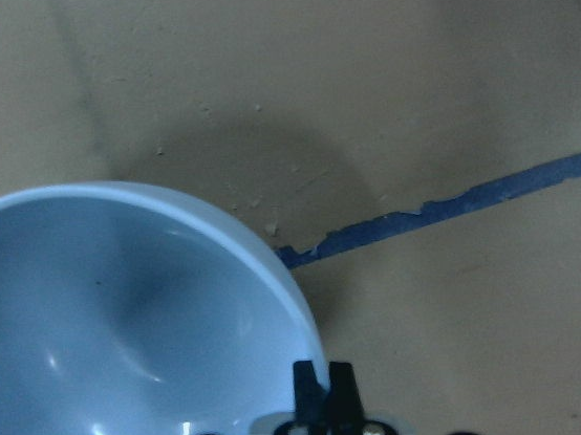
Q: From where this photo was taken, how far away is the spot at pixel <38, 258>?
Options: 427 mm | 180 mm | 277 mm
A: 180 mm
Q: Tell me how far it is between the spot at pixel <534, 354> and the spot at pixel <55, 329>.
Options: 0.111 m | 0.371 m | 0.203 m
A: 0.203 m
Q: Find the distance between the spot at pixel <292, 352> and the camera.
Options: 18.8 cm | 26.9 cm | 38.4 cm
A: 18.8 cm
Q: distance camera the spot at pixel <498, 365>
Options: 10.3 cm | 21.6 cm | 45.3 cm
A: 21.6 cm
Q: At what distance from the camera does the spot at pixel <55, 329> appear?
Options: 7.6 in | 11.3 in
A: 7.6 in
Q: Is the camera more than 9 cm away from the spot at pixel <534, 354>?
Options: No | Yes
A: Yes
